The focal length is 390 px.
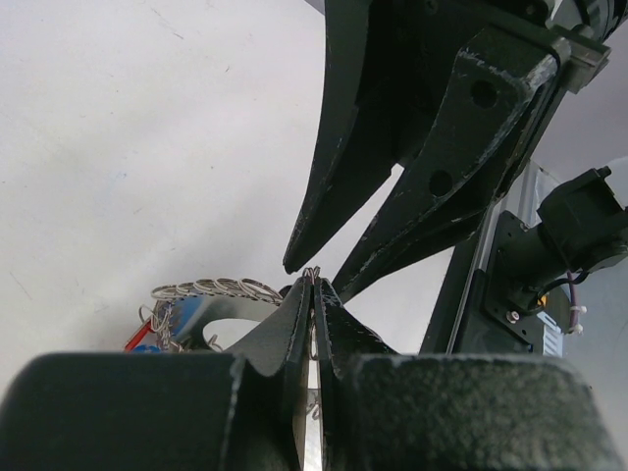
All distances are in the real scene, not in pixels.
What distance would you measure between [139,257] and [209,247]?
54 millimetres

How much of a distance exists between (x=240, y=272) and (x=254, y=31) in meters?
0.373

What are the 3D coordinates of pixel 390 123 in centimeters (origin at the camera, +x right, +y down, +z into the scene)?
(3.0, -4.9, 15.7)

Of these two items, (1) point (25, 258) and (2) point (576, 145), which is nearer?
(1) point (25, 258)

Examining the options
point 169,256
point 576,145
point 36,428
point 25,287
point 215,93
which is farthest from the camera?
point 576,145

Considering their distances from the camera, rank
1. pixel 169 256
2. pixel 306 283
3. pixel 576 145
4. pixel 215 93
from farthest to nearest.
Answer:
pixel 576 145
pixel 215 93
pixel 169 256
pixel 306 283

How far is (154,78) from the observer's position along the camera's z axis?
1.292ft

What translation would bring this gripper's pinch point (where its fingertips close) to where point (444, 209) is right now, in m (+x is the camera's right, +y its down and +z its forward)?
(0.053, -0.030, 0.005)

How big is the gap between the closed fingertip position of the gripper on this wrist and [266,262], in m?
0.190

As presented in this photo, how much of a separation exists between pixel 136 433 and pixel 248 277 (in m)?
0.293

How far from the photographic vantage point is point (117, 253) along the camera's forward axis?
0.282 m

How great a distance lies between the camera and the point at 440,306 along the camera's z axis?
0.405 metres

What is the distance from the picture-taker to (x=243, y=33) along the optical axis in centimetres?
50.9

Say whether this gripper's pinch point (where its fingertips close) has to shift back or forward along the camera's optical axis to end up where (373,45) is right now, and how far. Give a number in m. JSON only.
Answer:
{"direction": "back", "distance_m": 0.024}

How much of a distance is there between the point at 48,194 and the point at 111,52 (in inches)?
7.42

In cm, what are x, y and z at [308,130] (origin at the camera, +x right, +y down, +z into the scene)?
(-0.9, -13.1, 45.7)

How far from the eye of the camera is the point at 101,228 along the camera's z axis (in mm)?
287

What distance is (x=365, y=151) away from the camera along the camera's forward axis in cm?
15.8

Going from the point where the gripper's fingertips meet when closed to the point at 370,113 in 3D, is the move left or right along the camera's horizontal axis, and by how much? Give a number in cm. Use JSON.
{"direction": "right", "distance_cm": 2.2}

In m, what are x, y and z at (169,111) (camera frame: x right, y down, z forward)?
(-0.145, -0.129, 0.378)

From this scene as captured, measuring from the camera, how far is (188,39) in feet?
1.481

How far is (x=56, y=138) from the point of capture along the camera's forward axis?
1.014ft

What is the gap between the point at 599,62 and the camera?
10.2cm

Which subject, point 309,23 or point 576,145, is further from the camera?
point 576,145

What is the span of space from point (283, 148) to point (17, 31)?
26.4 centimetres

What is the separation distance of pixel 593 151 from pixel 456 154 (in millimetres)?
679

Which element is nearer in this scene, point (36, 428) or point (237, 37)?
point (36, 428)
